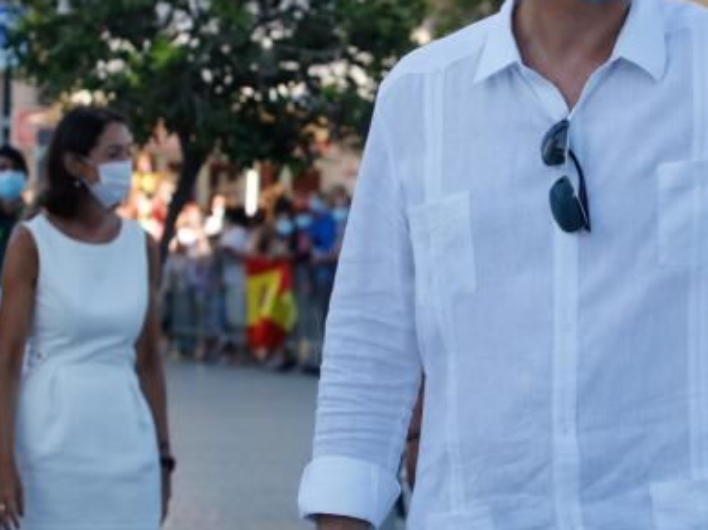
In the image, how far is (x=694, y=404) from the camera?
4.49m

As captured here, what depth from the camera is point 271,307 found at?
119 feet

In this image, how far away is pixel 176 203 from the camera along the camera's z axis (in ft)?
55.1

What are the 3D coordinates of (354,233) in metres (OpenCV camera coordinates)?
(0.00, -0.05, 4.79)

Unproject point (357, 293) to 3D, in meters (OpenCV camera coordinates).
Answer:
(0.01, 0.04, 4.78)

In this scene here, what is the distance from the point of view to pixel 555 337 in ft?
14.8

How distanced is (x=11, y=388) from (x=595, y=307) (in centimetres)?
526

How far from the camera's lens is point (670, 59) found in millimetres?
4610

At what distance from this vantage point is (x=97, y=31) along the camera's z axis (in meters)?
17.5

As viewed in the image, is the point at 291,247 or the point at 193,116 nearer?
the point at 193,116

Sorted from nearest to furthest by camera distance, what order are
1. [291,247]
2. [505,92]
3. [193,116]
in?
1. [505,92]
2. [193,116]
3. [291,247]

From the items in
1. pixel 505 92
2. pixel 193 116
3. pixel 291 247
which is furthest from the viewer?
pixel 291 247

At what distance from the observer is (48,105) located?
65.2ft

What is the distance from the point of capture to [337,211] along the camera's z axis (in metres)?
36.6

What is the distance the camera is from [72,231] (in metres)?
9.71

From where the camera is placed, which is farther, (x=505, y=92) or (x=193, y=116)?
(x=193, y=116)

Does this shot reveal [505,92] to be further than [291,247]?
No

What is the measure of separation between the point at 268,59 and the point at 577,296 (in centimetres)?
1294

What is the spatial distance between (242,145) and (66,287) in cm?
800

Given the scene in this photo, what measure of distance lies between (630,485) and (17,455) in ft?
17.2

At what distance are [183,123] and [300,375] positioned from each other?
1753 centimetres

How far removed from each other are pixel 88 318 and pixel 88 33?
804cm

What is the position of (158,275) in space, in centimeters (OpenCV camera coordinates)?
(-63, 3, 1005)
